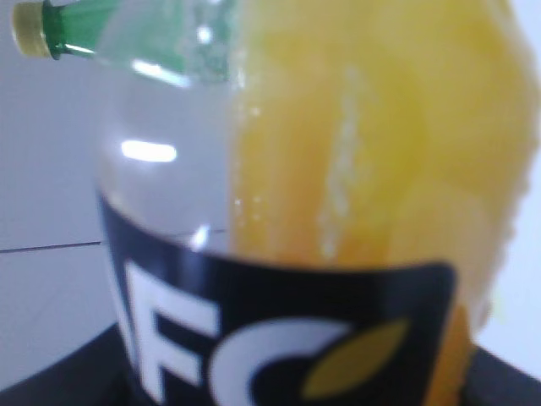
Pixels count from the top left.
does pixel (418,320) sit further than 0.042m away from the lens yes
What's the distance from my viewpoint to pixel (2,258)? 0.385m
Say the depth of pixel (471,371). 0.070m
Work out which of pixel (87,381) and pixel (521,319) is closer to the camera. pixel (87,381)
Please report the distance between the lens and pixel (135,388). 0.073m
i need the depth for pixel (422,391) 0.075m
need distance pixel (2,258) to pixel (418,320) 0.409m
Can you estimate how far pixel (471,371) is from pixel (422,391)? 0.010m
